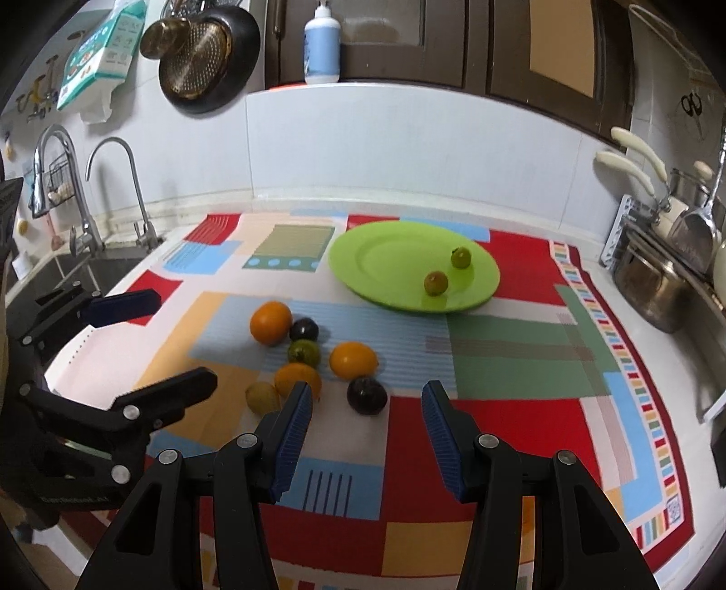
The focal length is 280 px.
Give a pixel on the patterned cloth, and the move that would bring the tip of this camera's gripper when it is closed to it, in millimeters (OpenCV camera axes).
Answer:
[499,344], offset (132, -4, 130)

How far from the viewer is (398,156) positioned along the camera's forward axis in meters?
0.40

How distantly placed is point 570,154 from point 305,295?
495mm

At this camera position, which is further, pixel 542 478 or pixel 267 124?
pixel 267 124

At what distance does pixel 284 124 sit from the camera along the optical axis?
37.3cm

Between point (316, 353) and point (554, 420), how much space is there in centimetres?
21.4

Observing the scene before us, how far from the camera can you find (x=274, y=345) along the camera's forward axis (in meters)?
0.25

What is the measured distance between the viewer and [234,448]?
0.07m

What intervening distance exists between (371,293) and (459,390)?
0.13 metres

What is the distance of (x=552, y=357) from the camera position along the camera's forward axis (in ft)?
0.80

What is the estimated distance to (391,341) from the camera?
0.26 metres

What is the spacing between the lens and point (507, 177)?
39.0cm

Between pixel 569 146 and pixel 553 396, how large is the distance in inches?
16.57

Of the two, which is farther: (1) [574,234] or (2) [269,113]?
(1) [574,234]

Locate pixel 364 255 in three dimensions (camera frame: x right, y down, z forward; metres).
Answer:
(-0.004, -0.076, 0.367)

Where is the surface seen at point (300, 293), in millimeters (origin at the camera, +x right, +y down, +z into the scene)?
(-76, -22, 311)

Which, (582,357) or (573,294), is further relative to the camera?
(573,294)

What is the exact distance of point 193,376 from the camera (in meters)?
0.11
